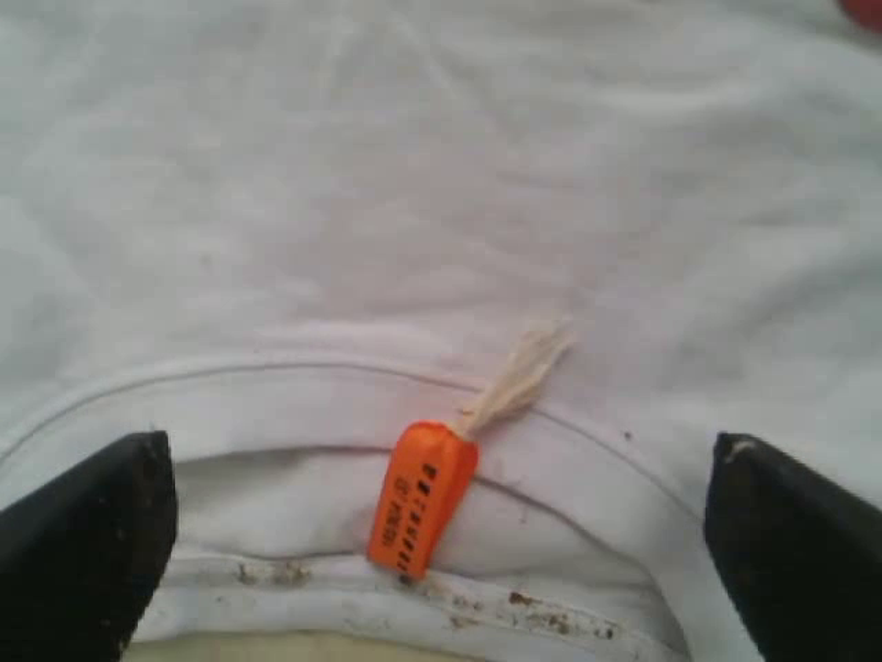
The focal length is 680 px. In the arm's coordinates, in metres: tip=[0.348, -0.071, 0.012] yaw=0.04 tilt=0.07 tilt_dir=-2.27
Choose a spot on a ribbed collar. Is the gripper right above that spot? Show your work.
Ribbed collar: pixel (277, 393)
Where the gripper would land: (451, 421)
Offset right in the picture ≈ -0.039 m
Offset up in the picture ≈ -0.002 m
Picture right, in the arm's axes = (cos(yaw), sin(yaw)) = (cos(0.04), sin(0.04)) = (0.999, 0.040)
Picture up, in the arm's axes = (-sin(yaw), cos(yaw)) = (-0.040, 0.999)
Move = offset right × picture right + offset up × picture up = -0.039 × (0.999, 0.040) + (-0.002) × (-0.040, 0.999) = (-0.039, -0.004) m
Goal = tip + move = (0.348, -0.071) + (-0.039, -0.004) = (0.309, -0.075) m
Length of the move = √((-0.039)² + (-0.004)²) = 0.039 m
Lined up (within 0.02 m)? 0.039 ≥ 0.02, so no
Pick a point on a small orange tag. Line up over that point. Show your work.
Small orange tag: pixel (421, 498)
Where the gripper would land: (451, 421)
Offset right in the picture ≈ -0.007 m
Offset up in the picture ≈ -0.018 m
Picture right, in the arm's axes = (cos(yaw), sin(yaw)) = (cos(0.04), sin(0.04)) = (0.999, 0.040)
Picture up, in the arm's axes = (-sin(yaw), cos(yaw)) = (-0.040, 0.999)
Move = offset right × picture right + offset up × picture up = -0.007 × (0.999, 0.040) + (-0.018) × (-0.040, 0.999) = (-0.006, -0.018) m
Goal = tip + move = (0.348, -0.071) + (-0.006, -0.018) = (0.342, -0.089) m
Length of the move = √((-0.006)² + (-0.018)²) = 0.019 m
Lined up before moving (within 0.02 m)? 0.019 < 0.02, so yes
